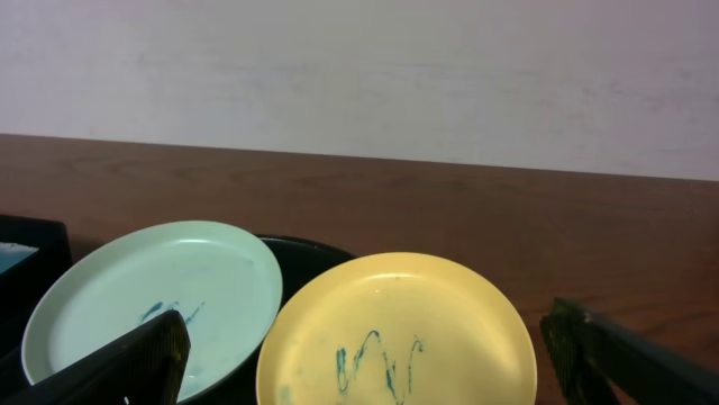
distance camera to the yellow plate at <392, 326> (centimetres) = 29.1
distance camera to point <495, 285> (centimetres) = 35.3
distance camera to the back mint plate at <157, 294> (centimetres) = 31.4
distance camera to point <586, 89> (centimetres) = 53.5
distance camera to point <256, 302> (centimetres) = 31.1
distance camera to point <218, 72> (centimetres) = 57.4
